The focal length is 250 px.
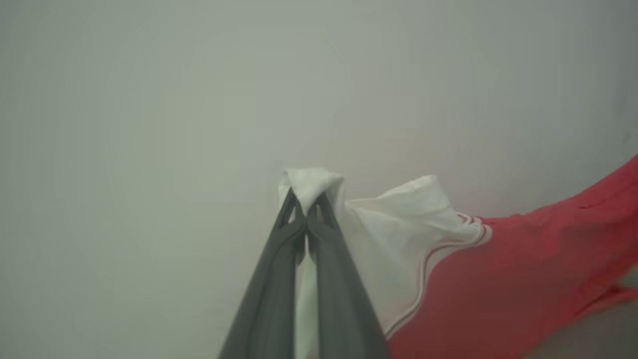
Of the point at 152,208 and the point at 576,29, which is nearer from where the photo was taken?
the point at 152,208

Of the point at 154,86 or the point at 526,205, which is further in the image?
the point at 526,205

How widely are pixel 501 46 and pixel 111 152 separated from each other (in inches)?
17.87

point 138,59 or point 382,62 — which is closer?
point 138,59

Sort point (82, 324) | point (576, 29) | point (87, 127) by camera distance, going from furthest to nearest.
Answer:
1. point (576, 29)
2. point (82, 324)
3. point (87, 127)

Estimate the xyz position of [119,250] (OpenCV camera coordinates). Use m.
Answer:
(-0.195, 0.078, 0.232)

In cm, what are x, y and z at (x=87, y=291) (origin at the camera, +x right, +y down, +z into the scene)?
(-23.1, 12.1, 23.0)

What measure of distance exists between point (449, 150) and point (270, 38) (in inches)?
9.72

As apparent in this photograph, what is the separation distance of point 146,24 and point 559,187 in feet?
1.985

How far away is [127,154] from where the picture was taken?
0.220 meters

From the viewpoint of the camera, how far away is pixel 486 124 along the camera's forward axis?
31.9 centimetres

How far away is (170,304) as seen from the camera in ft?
0.831

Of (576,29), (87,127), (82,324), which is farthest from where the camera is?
(576,29)

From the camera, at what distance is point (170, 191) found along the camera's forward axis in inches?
9.26

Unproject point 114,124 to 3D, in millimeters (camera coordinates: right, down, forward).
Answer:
(-184, -41, 214)

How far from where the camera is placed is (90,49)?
0.225 meters

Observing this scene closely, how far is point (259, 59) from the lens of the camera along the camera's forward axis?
0.777ft

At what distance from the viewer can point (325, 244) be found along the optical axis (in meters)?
0.072

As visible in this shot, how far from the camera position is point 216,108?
23.4cm

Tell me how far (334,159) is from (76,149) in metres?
0.242

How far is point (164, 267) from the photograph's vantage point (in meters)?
0.245

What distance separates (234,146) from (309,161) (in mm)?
79
